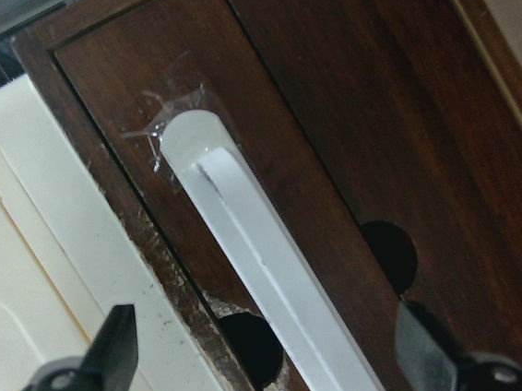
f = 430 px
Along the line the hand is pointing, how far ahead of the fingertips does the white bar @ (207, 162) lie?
0.7 in
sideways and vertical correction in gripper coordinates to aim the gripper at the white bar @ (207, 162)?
0.9 in to the left, 1.9 in up
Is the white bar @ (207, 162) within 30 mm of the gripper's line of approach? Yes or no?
no
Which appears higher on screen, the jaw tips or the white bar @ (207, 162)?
the white bar @ (207, 162)
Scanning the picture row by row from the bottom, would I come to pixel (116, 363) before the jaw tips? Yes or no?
yes
